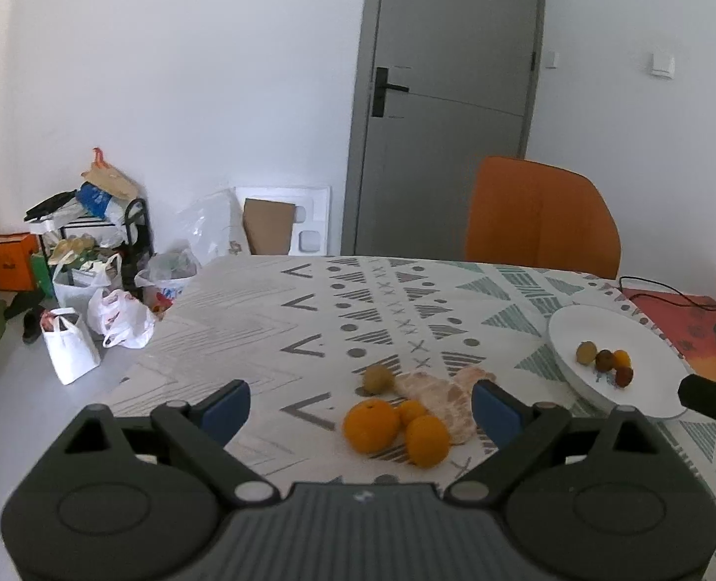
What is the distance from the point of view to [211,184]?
62.93 inches

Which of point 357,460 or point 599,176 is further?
point 599,176

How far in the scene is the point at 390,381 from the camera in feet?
1.041

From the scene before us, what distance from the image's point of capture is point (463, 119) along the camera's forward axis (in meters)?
1.550

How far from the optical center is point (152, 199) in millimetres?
1589

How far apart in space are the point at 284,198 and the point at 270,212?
0.296 ft

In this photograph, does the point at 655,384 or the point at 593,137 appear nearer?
the point at 655,384

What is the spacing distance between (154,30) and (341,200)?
50.56 inches

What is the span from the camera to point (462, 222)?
1.793 m

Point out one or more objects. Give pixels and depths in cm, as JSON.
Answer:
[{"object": "greenish fruit", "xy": [378, 380], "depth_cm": 31.2}, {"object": "grey door", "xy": [446, 105], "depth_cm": 151.6}, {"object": "peeled citrus segments", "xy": [436, 397], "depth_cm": 30.1}, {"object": "patterned tablecloth", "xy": [248, 323], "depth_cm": 38.9}]

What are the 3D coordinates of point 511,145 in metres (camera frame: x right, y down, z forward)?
(0.758, -0.728, 1.622)

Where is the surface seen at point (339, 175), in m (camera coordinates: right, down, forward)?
(-0.087, -0.531, 1.649)

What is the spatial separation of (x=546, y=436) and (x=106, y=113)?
2024mm

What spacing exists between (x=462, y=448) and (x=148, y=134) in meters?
1.821

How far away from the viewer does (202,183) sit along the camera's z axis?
159.1 cm

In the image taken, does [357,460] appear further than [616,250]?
No

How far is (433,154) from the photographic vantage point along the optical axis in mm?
1623

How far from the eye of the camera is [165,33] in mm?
1216
